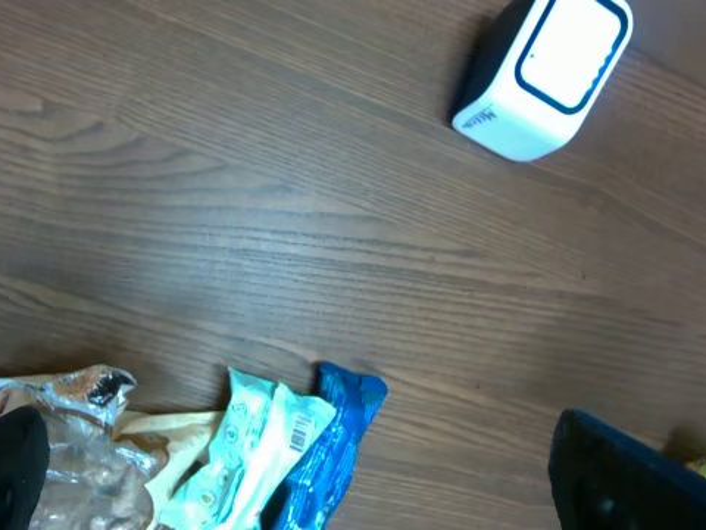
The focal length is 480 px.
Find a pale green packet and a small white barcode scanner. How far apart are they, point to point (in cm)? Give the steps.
Pale green packet: at (277, 420), depth ≈ 32.6 cm
Small white barcode scanner: at (553, 43), depth ≈ 36.4 cm
Offset across the image ≈ 34.8 cm
Depth offset = 36.4 − 32.6 = 3.8 cm
Total distance = √(offset across the image² + depth offset²) = √(34.8² + 3.8²) = 35.0 cm
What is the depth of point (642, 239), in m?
0.490
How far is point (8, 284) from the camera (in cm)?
32.1
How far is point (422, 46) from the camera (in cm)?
41.8
